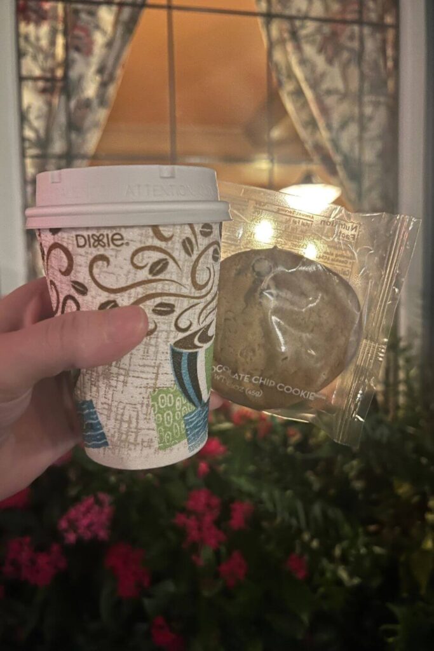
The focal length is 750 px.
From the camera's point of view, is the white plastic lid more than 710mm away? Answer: no
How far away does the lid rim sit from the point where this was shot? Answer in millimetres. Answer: It's roughly 288mm from the lens.
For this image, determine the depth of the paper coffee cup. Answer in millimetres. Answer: Depth: 299mm.
